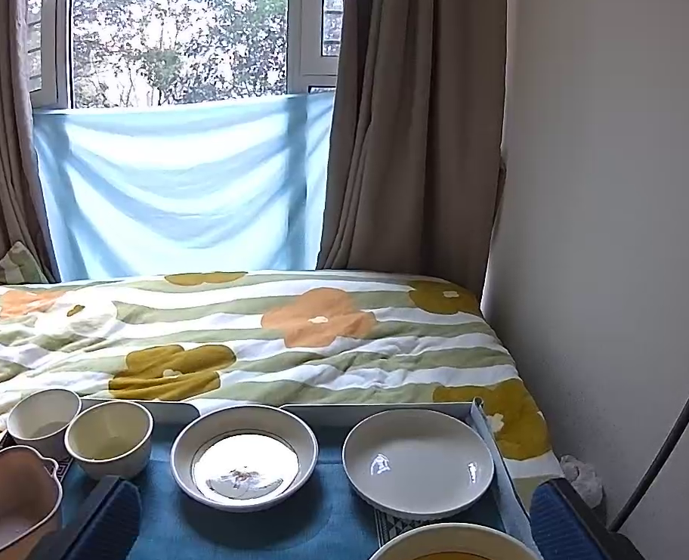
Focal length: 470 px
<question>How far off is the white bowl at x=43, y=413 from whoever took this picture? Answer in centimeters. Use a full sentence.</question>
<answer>Relative to the camera, the white bowl at x=43, y=413 sits at a depth of 56.0cm.</answer>
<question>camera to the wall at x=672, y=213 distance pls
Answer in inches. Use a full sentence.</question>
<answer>In camera coordinates, the wall at x=672, y=213 has a depth of 28.5in.</answer>
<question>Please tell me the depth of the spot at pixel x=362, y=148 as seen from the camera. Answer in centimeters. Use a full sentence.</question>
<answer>The spot at pixel x=362, y=148 sits 156.8cm from the camera.</answer>
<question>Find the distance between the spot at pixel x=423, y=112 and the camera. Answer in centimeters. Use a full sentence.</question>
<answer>The camera sees the spot at pixel x=423, y=112 at a depth of 155.1cm.</answer>
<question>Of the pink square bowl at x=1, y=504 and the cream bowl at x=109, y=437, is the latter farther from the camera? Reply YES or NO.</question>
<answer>YES</answer>
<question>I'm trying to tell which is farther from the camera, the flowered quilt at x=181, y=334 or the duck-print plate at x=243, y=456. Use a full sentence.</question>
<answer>Of the flowered quilt at x=181, y=334 and the duck-print plate at x=243, y=456, the more distant from the viewpoint is the flowered quilt.</answer>
